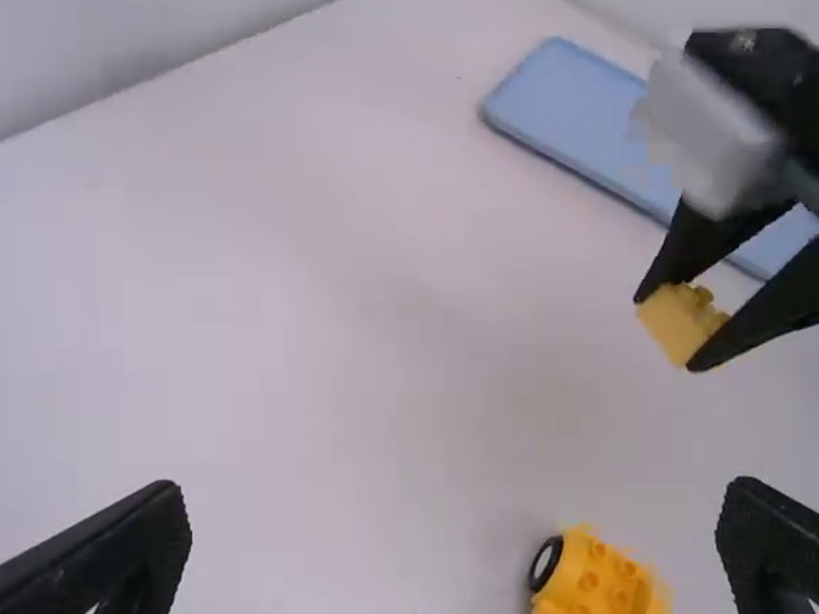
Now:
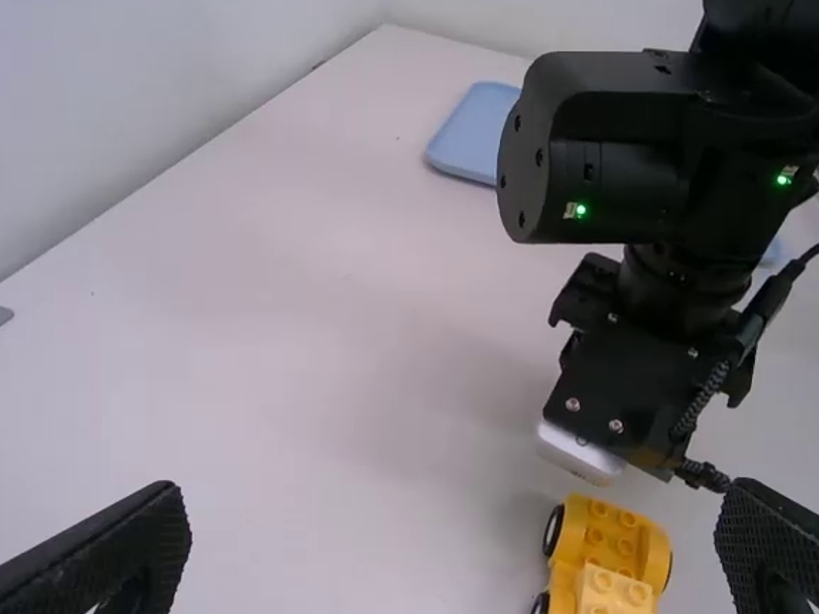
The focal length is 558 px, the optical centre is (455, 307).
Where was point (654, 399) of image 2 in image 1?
moved
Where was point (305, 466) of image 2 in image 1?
[290, 433]
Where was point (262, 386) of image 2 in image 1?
[259, 332]
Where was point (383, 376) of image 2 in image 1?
[393, 348]
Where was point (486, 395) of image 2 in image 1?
[499, 391]
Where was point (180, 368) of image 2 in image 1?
[173, 292]
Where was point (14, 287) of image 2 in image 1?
[7, 156]
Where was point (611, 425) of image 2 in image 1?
moved
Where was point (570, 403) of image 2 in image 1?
moved
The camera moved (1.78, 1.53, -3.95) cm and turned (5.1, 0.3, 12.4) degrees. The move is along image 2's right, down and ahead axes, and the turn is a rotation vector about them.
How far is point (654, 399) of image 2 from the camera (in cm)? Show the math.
Same point in image 1: it moved, so can't triangulate
Estimated depth ≈ 23.8 cm
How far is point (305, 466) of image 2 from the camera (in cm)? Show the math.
Same point in image 1: (290, 433)
Lens distortion: small
With the camera's turn undone = (290, 433) rotated by (-5.1, -0.3, -12.4) degrees = (320, 520)
Disparity in y = 520 − 466 = 54 px
Pixels from centre = 520 − 307 = 213 px
Depth = (focal length × move down − pixels from centre × move ahead) ÷ disparity = (558 × 1.53 − 213 × (-3.95)) ÷ 54 = (853.74 − (-841.35)) ÷ 54 = 1695.09 ÷ 54 = 31.4 cm
